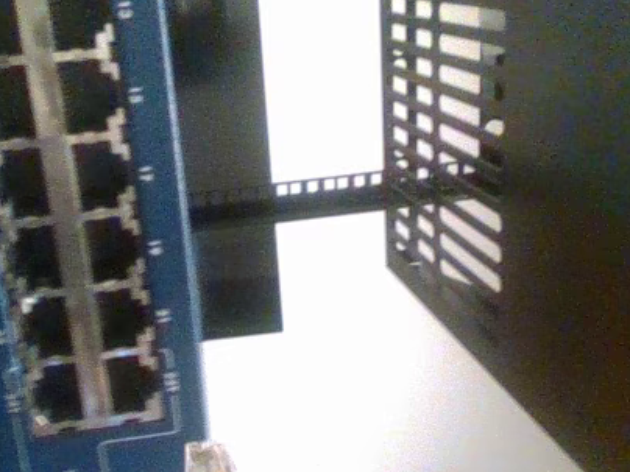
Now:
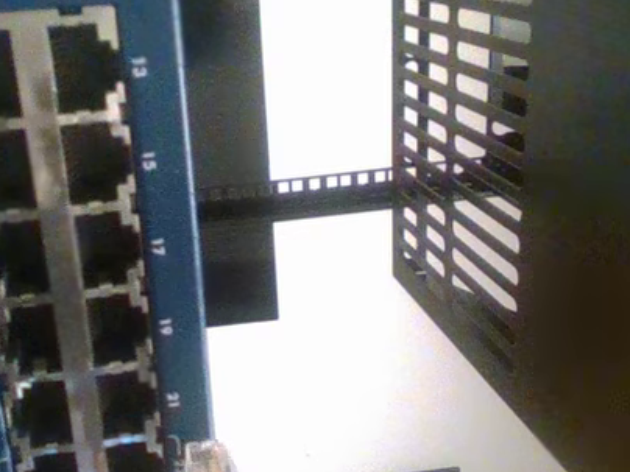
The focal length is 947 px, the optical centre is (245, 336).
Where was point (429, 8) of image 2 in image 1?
[415, 6]
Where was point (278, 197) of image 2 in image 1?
[278, 199]
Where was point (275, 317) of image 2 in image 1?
[279, 329]
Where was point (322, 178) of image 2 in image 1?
[319, 180]
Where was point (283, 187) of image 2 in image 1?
[282, 190]
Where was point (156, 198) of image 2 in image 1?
[143, 129]
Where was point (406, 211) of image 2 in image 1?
[397, 202]
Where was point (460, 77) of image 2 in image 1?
[443, 67]
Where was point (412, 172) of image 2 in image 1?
[403, 165]
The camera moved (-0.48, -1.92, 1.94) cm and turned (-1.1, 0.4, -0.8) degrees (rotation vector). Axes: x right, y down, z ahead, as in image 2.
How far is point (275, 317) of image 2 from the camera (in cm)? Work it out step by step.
Same point in image 1: (279, 329)
Lens distortion: small
Without the rotation = (279, 329) rotated by (1.1, -0.4, 0.8) degrees = (273, 311)
Shift in y = 311 − 317 = -6 px, too small to triangulate
Depth ≈ 292.2 cm
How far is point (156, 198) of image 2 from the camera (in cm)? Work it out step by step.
Same point in image 1: (143, 129)
Lens distortion: small
Without the rotation = (143, 129) rotated by (1.1, -0.4, 0.8) degrees = (139, 108)
Shift in y = 108 − 198 = -90 px
Pixels from centre = 108 − 336 = -228 px
Depth = (focal length × move down − pixels from centre × move ahead) / shift = (947 × (-1.92) − (-228) × 1.94) / (-90) = (-1818.24 − (-442.32)) / (-90) = -1375.92 / (-90) = 15.3 cm
